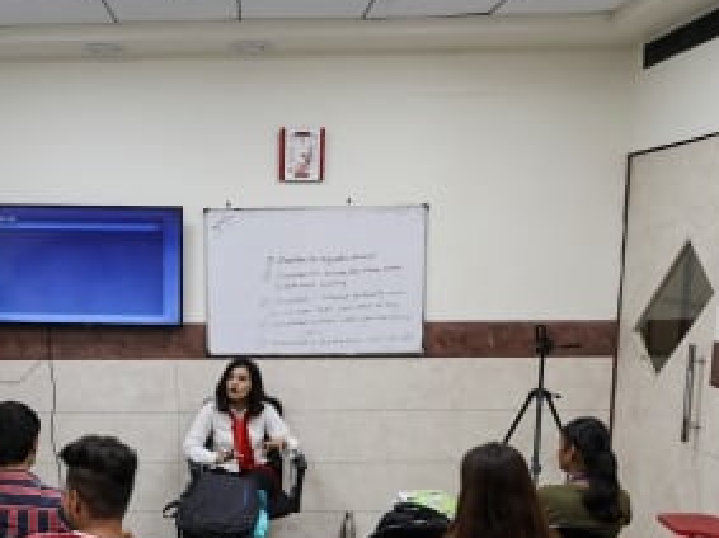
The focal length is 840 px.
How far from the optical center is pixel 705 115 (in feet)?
14.7

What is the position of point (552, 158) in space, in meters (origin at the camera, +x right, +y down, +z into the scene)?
(1.03, -0.57, 5.17)

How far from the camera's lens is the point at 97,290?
4.72 metres

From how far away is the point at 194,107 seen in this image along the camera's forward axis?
487 centimetres

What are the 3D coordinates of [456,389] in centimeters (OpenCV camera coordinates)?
(53, 73, 505)

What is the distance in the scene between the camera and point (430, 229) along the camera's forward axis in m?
5.05

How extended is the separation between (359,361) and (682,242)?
1743 mm

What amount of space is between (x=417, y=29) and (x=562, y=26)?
0.73m

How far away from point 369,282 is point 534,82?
4.63ft

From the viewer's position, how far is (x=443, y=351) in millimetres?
5040

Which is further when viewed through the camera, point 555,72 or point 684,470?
point 555,72

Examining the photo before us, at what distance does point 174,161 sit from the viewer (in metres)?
4.85

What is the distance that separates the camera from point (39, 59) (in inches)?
187

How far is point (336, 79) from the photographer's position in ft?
16.4

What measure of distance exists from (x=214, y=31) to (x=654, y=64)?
233 cm

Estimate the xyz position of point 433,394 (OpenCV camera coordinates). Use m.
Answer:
(0.40, 0.76, 5.02)

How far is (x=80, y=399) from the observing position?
4.72m

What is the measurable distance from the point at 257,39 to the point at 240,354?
5.54ft

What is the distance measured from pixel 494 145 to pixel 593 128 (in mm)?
555
